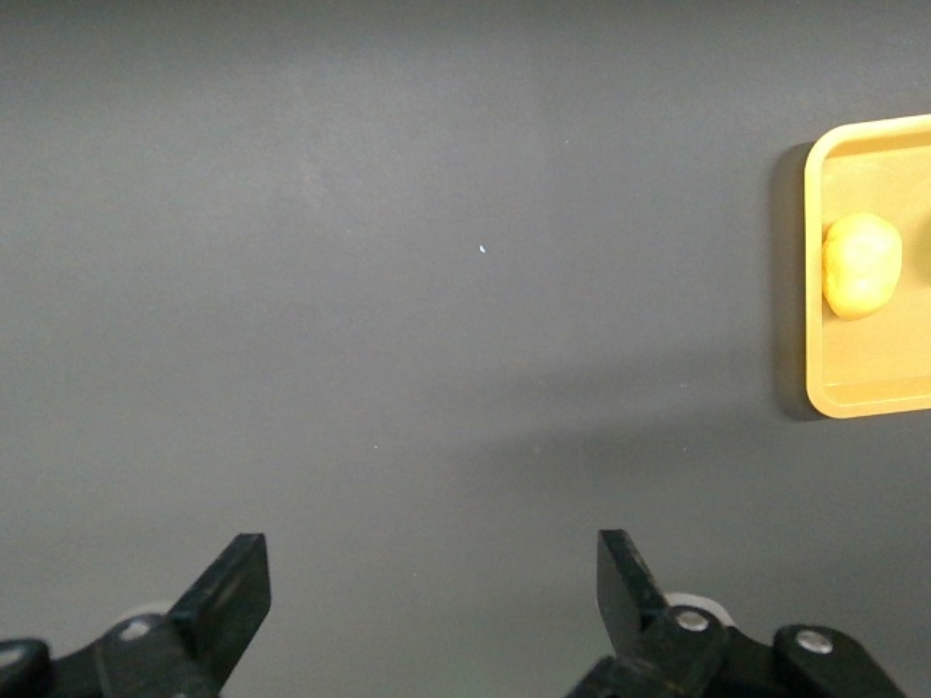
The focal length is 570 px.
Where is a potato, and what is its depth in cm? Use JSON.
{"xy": [861, 265], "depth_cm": 48.4}
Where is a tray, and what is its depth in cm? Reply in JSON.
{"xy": [873, 396], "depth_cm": 53.5}
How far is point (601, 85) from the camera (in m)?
0.498
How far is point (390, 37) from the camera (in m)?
0.491
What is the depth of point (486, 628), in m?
0.601
